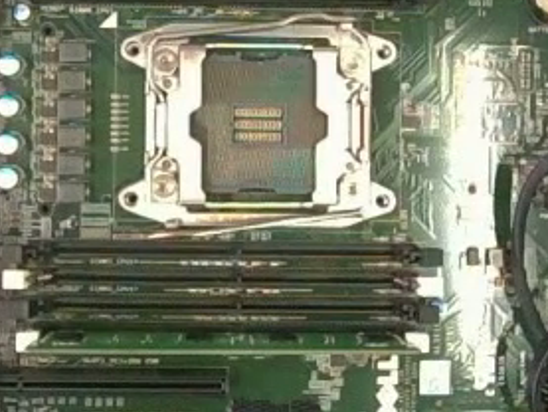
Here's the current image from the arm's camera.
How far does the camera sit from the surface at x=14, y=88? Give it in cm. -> 28.8cm.
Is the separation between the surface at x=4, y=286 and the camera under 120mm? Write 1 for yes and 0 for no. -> 0
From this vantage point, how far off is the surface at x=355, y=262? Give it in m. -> 0.298m.
